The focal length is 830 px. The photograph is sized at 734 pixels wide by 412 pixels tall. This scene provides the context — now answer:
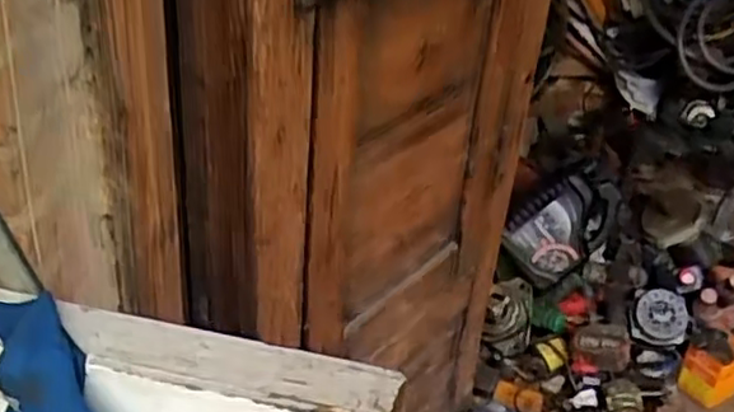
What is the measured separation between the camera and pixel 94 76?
68.5 centimetres

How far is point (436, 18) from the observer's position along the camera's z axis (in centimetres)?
84.4

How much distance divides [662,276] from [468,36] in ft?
2.725

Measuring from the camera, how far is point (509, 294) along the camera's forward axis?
1.498 m

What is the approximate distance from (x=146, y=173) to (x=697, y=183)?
3.676ft

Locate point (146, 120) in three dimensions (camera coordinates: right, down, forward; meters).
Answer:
(-0.189, -0.073, 0.724)

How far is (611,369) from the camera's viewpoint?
1.470 meters

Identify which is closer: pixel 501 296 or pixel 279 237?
pixel 279 237

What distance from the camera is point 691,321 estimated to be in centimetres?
144.4

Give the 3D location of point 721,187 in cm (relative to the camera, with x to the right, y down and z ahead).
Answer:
(67.1, -3.4, 155.3)

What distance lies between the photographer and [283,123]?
737 millimetres

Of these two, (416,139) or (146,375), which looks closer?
(146,375)

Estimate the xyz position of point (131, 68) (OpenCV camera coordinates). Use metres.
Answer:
(-0.191, -0.111, 0.691)

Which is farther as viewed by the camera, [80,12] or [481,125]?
[481,125]

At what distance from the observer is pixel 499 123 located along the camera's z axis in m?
1.070

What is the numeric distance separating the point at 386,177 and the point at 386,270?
5.89 inches

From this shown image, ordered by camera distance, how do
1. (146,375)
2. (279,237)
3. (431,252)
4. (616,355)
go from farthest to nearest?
(616,355)
(431,252)
(279,237)
(146,375)

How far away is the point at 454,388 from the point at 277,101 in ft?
2.629

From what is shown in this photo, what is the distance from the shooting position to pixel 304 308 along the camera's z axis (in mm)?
922

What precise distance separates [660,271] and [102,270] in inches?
43.47

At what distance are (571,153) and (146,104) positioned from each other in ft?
3.320

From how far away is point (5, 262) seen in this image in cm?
57.0

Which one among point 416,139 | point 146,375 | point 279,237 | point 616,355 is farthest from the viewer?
point 616,355
